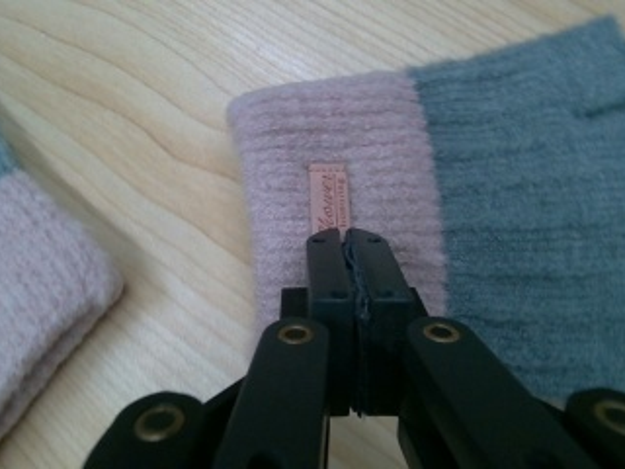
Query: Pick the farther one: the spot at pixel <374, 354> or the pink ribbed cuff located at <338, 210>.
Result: The pink ribbed cuff located at <338, 210>.
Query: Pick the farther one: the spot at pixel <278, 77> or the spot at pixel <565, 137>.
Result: The spot at pixel <278, 77>.
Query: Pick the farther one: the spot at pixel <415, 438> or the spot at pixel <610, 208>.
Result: The spot at pixel <610, 208>.
